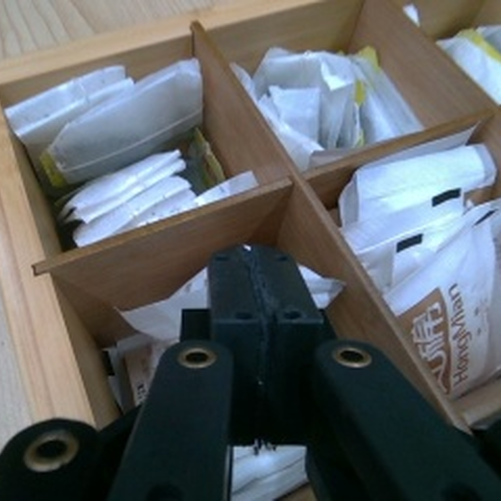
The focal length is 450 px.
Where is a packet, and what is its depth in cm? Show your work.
Pixel: (138, 122)
Edges: (58, 168), (201, 85)
Apparent size = √((201 - 58)² + (168 - 85)²) = 165 px
Actual size ≈ 5.6 cm
Depth = focal length × actual size / apparent size = 450 × 5.6 / 165 = 15.3 cm
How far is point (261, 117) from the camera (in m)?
0.132
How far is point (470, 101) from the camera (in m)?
0.144
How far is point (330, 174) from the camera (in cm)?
12.6
